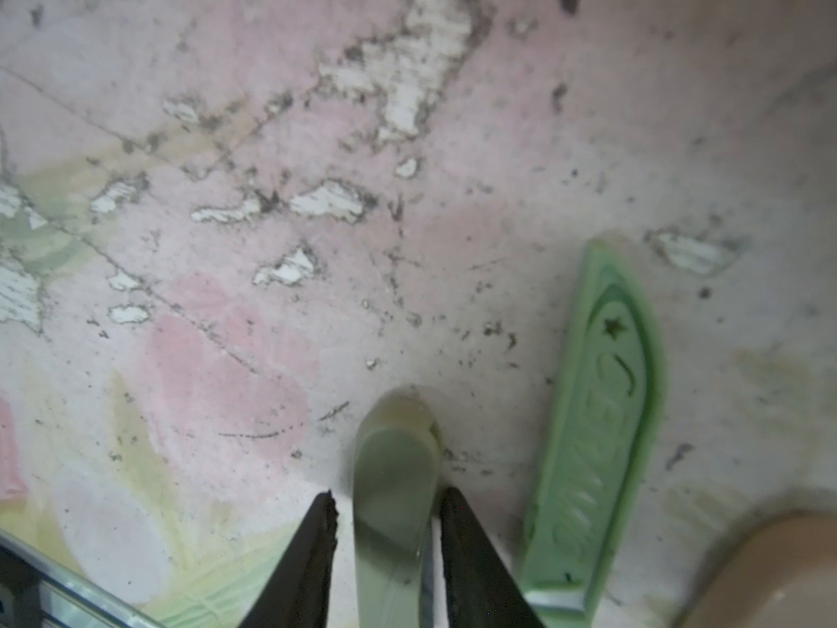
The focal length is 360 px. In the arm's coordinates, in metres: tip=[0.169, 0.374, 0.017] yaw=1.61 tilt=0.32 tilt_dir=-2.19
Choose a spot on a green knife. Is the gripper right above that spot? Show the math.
Green knife: at (595, 428)
Going straight down, the gripper lands at: (385, 514)
Offset right in the image ≈ 0.045 m
Offset up in the image ≈ 0.033 m
Image right, in the arm's axes = (cos(yaw), sin(yaw)) = (cos(1.61), sin(1.61)) = (-0.039, 0.999)
Image up, in the arm's axes = (-sin(yaw), cos(yaw)) = (-0.999, -0.039)
Move = offset right × image right + offset up × image up = 0.045 × (-0.039, 0.999) + 0.033 × (-0.999, -0.039) = (-0.035, 0.044) m
New position = tip + move = (0.169, 0.374) + (-0.035, 0.044) = (0.134, 0.418) m
Length of the move = √((-0.035)² + 0.044²) = 0.056 m
Lined up (within 0.02 m)? 0.056 ≥ 0.02, so no
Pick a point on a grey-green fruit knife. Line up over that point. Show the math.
Grey-green fruit knife: at (395, 464)
Going straight down, the gripper lands at: (385, 514)
Offset right in the image ≈ 0.004 m
Offset up in the image ≈ 0.019 m
Image right, in the arm's axes = (cos(yaw), sin(yaw)) = (cos(1.61), sin(1.61)) = (-0.039, 0.999)
Image up, in the arm's axes = (-sin(yaw), cos(yaw)) = (-0.999, -0.039)
Move = offset right × image right + offset up × image up = 0.004 × (-0.039, 0.999) + 0.019 × (-0.999, -0.039) = (-0.019, 0.003) m
New position = tip + move = (0.169, 0.374) + (-0.019, 0.003) = (0.150, 0.377) m
Length of the move = √((-0.019)² + 0.003²) = 0.019 m
Lined up already (within 0.02 m)? 0.019 < 0.02, so yes
